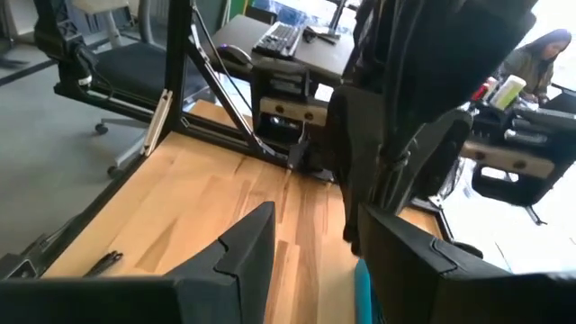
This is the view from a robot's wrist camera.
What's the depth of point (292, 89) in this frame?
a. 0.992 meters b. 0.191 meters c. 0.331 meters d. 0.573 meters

b.

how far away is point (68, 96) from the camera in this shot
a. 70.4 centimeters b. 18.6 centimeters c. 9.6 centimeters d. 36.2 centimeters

a.

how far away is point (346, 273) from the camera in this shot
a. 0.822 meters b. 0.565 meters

b.

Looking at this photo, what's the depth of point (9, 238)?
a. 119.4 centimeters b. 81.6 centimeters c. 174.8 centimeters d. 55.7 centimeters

a.

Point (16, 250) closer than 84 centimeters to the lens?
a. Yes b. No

b.

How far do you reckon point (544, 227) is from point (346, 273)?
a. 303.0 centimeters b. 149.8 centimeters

a.

